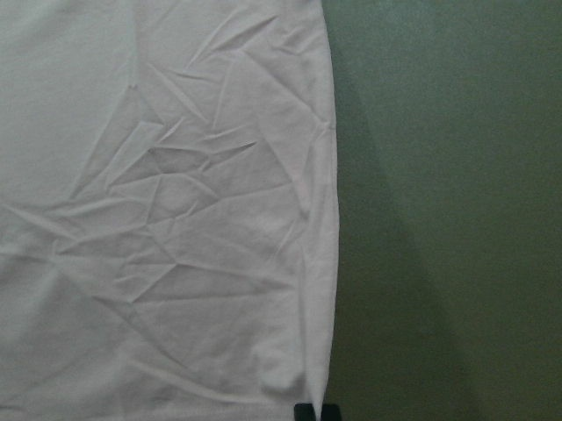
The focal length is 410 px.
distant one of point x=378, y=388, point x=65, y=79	point x=65, y=79
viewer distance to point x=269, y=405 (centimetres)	20.0
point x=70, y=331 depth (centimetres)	22.2
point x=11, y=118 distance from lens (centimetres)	24.8
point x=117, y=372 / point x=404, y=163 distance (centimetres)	18.6
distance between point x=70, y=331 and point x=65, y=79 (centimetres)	15.0
